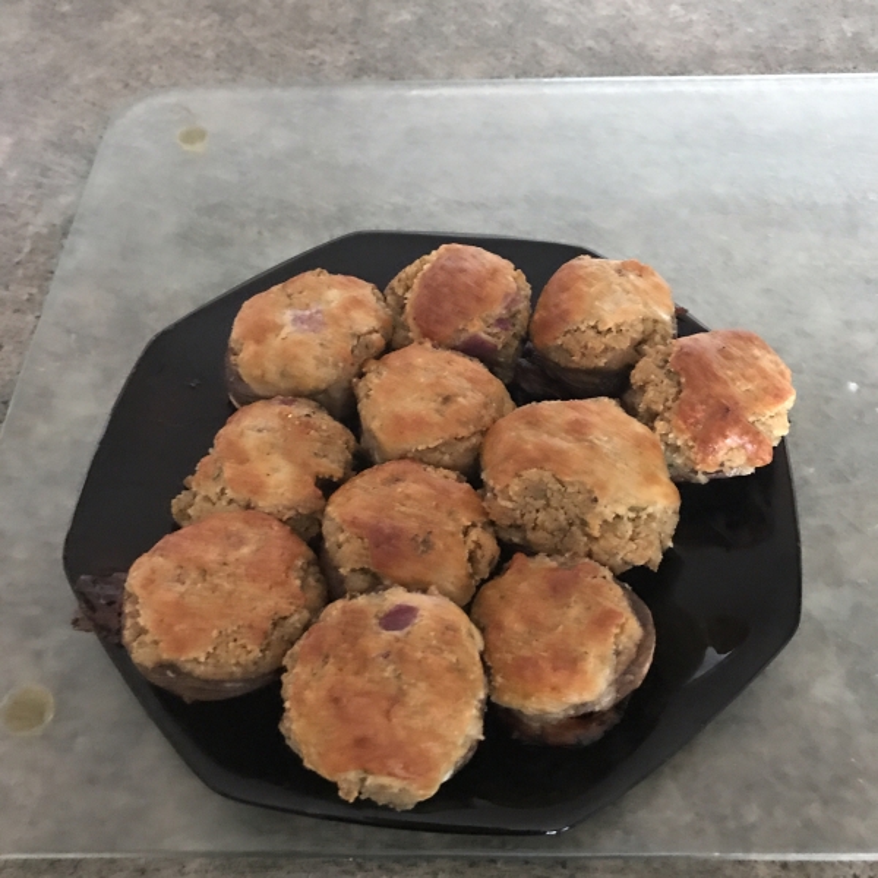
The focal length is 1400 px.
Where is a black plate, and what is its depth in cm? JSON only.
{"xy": [504, 777], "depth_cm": 45.5}
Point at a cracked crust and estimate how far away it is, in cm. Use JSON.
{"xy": [387, 697], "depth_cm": 44.0}
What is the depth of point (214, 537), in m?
0.475
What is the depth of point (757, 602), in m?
0.487
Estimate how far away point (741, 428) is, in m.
0.497
